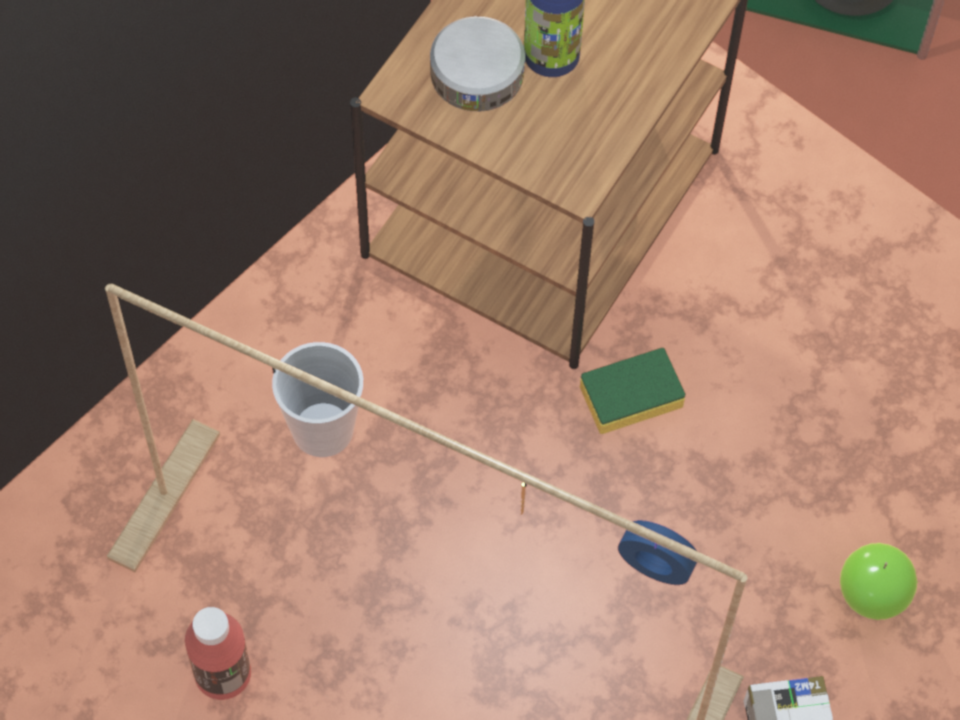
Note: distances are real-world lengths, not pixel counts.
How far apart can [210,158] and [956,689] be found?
3.538ft

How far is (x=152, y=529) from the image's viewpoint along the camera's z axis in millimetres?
2146

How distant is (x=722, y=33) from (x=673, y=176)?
44.77 inches

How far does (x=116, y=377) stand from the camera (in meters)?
2.829

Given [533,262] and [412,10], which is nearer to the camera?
[533,262]

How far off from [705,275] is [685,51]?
285 mm

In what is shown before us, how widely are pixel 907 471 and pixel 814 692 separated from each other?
0.876 ft

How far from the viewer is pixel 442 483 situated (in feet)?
7.169

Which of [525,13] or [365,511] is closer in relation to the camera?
[525,13]

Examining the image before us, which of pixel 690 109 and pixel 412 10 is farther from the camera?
pixel 412 10

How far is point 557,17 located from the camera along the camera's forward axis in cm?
199.8

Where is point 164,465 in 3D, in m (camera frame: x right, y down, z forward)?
(-0.300, 0.100, 2.177)

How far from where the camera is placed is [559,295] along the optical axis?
2273mm

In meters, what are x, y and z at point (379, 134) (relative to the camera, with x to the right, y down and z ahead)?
(-0.131, -0.293, 2.981)

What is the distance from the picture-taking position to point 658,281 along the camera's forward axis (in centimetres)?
229.2

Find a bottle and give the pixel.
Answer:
(218,654)

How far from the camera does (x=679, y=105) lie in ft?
7.294

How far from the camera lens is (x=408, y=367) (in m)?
2.243

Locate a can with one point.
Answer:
(477, 64)
